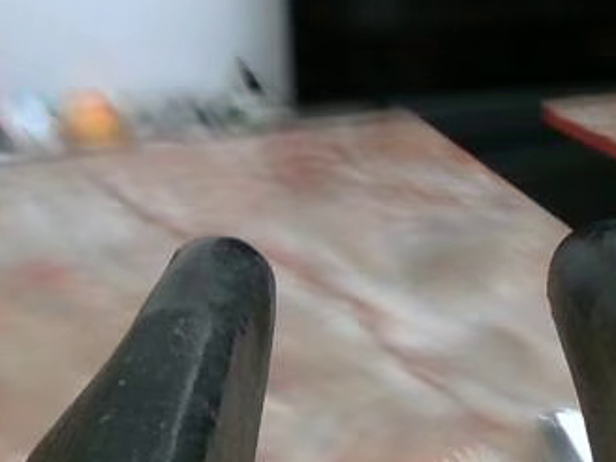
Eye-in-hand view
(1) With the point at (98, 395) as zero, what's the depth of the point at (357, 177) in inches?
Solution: Looks like 26.9 inches.
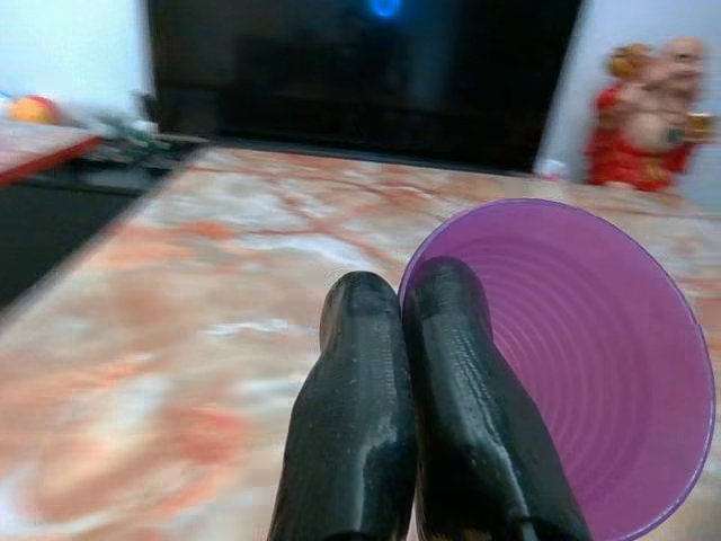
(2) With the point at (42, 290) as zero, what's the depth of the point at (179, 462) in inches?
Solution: Looks like -5.1 inches.
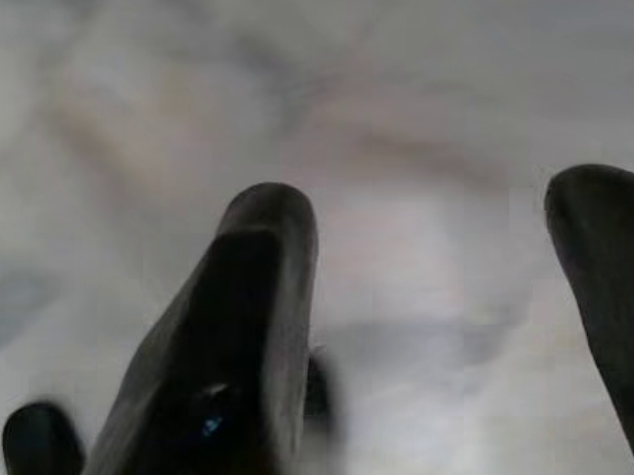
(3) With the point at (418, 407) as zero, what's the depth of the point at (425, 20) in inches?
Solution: Looks like 4.1 inches.
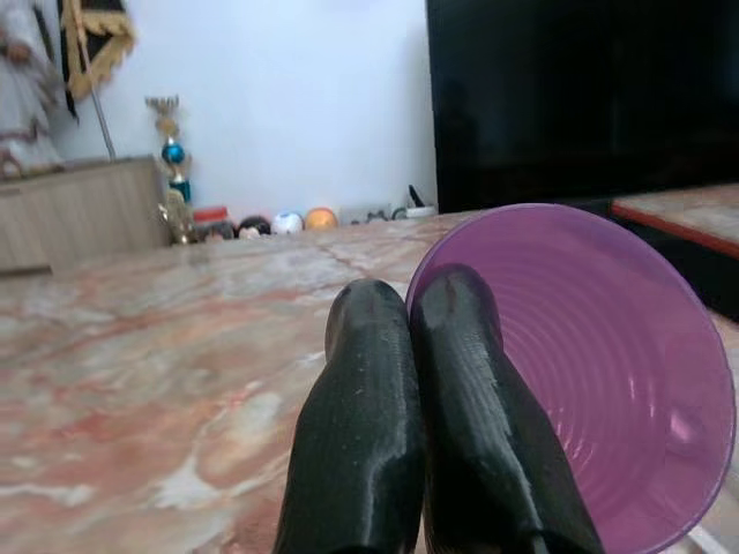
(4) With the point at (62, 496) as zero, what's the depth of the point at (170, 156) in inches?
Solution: Looks like 43.5 inches.
